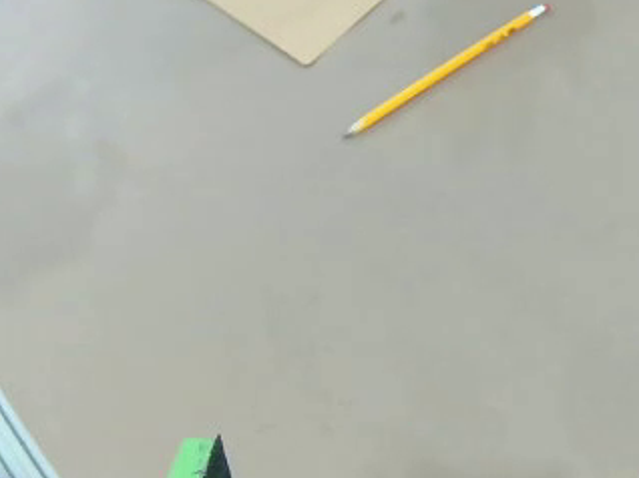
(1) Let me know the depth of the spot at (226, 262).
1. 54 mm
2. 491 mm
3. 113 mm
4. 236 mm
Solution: 2.
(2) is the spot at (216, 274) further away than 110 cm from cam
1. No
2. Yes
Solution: 1.
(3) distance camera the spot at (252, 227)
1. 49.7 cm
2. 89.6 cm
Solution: 1.
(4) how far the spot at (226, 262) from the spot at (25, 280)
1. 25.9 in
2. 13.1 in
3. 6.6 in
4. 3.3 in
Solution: 3.
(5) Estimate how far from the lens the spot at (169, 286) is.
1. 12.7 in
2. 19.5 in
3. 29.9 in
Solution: 2.
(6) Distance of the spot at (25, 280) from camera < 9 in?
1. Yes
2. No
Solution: 2.
